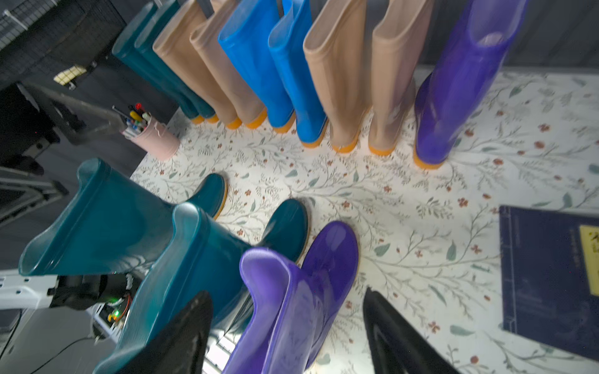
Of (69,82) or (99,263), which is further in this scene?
(69,82)

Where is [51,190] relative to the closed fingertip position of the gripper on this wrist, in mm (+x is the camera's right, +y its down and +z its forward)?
(-171, -46, 54)

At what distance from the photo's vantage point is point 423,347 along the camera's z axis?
5.8 centimetres

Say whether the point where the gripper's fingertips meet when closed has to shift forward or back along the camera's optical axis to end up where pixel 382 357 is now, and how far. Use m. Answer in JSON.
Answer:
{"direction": "back", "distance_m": 0.017}

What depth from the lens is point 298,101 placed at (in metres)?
0.384

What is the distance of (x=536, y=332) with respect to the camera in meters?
0.287

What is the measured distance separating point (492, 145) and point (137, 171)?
0.955 m

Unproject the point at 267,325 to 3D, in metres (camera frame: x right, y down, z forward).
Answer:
(-0.017, 0.104, 0.165)

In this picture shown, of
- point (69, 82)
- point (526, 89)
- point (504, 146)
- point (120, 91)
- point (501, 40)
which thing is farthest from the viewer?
point (120, 91)

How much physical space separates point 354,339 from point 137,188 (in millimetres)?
439

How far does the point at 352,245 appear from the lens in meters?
0.382

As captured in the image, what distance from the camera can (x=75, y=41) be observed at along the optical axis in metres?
0.473

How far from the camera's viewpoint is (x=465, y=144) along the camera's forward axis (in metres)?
0.429

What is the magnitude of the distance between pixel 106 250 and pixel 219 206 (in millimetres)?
234

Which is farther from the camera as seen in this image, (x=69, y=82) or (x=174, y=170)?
(x=174, y=170)

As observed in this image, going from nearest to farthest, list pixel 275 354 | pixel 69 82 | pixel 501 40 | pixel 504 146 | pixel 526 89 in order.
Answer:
pixel 275 354 < pixel 501 40 < pixel 504 146 < pixel 526 89 < pixel 69 82

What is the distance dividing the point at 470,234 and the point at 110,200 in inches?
23.13

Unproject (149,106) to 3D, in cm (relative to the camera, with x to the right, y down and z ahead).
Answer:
(-50.8, -26.1, 76.3)

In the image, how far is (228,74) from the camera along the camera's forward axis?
0.471 meters

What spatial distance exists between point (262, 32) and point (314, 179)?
296 mm

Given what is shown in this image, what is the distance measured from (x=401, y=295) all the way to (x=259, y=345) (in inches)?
11.71

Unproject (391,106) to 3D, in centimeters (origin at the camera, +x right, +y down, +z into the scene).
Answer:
(16.2, -11.5, 33.4)

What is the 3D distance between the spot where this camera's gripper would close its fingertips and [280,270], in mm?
85

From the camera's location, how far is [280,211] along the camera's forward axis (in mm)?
438

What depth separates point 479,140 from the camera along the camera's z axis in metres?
0.424

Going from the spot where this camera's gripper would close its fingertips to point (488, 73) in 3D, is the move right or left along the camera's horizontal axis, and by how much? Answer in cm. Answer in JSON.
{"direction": "right", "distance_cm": 21.1}

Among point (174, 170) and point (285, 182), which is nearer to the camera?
point (285, 182)
